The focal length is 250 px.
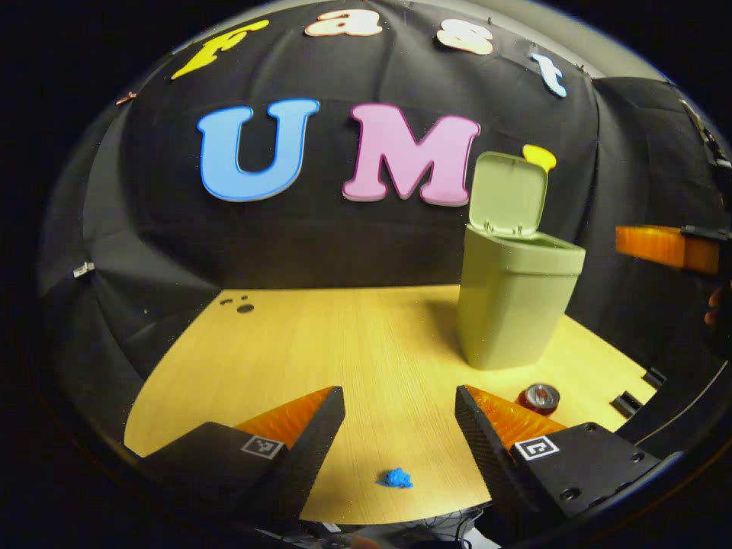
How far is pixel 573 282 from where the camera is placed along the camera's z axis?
324 mm

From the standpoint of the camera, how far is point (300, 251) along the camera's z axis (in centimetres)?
67.4

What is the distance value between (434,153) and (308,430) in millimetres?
655

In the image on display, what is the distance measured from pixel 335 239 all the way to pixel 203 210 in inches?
15.67

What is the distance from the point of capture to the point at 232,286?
737 mm

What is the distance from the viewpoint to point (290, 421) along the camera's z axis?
0.095 m

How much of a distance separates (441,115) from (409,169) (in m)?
0.200

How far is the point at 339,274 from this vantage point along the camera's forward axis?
732mm

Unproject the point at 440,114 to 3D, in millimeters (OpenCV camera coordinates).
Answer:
(173, -473, 481)

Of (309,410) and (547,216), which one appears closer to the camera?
(309,410)

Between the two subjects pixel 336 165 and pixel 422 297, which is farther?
pixel 422 297

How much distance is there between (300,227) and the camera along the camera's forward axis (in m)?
0.627

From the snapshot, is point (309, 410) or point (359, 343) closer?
point (309, 410)

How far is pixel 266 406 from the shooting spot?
1.082ft

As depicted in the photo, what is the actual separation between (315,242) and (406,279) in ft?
1.008

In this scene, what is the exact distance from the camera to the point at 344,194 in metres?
0.582

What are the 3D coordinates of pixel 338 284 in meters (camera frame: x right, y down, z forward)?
(-0.087, 0.036, 0.752)
